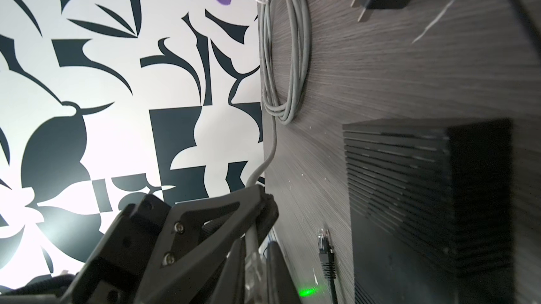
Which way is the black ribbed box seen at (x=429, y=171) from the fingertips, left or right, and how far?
Right: 6.6cm.

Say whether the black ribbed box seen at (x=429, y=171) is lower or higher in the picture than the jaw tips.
Higher.

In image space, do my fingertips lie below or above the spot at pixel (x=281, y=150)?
Below.

